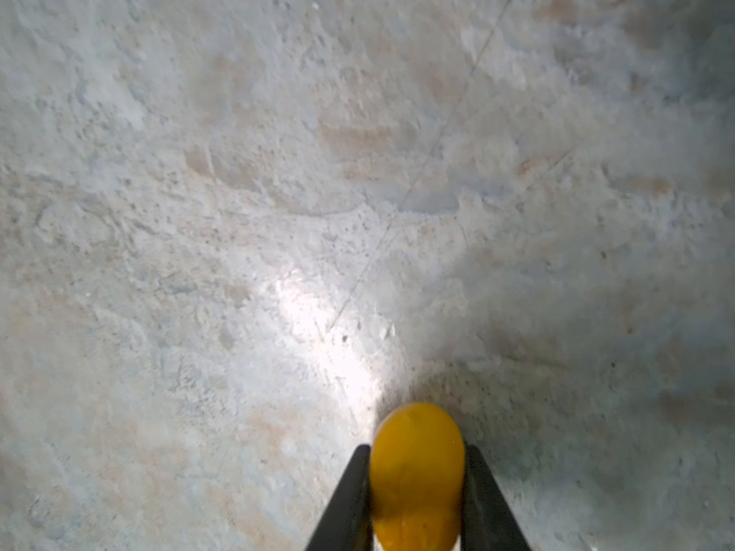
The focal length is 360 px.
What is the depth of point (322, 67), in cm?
8.6
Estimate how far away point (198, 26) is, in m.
0.089
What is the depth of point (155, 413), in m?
0.113
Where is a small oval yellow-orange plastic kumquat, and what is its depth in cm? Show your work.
Location: (416, 467)
Edges: (371, 494), (461, 494)
Span in the image = 461 − 371 = 90 px
Physical span ≈ 2.0 cm
Depth = focal length × physical span ÷ span in the image = 360 × 2.0 ÷ 90 = 8.0 cm
